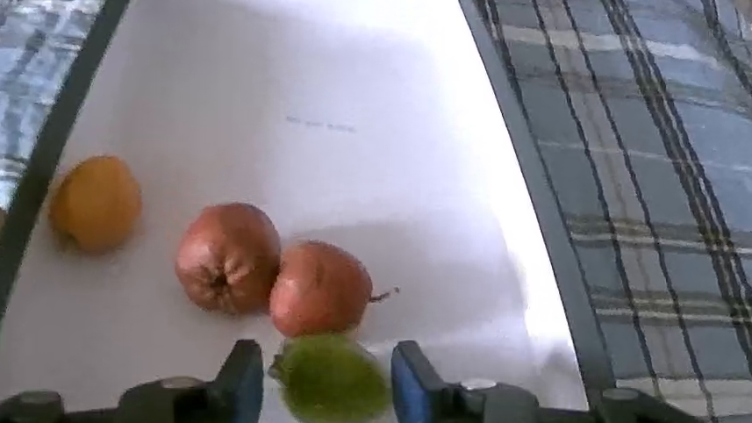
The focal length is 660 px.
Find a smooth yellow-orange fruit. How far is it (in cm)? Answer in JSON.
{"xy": [97, 206], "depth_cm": 21.8}
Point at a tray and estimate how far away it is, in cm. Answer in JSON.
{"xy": [341, 103], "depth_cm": 29.5}
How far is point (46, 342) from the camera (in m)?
0.200
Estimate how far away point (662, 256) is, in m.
0.239
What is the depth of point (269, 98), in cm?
29.5
